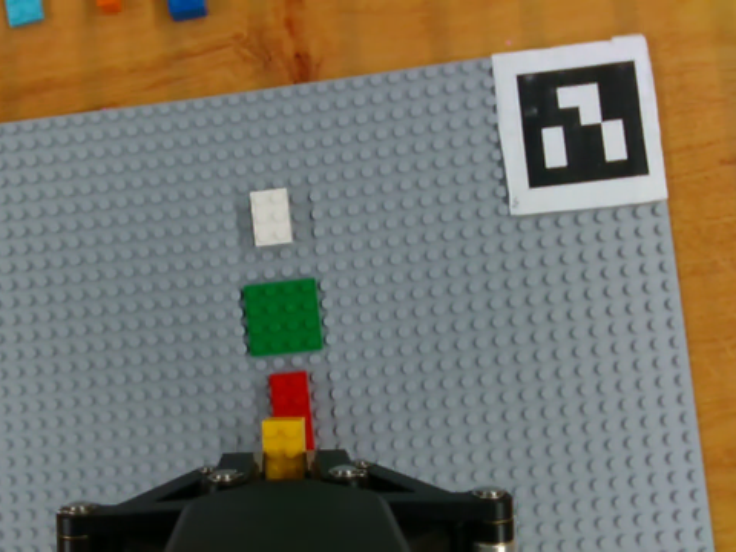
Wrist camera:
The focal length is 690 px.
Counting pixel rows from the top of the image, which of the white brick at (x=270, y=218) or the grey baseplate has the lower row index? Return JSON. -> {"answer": "the white brick"}
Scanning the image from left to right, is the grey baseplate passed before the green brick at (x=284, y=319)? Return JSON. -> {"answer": "yes"}
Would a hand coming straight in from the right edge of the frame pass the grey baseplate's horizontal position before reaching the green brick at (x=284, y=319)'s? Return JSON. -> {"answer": "no"}
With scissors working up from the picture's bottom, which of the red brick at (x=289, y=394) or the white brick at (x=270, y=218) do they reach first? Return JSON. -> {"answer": "the red brick"}
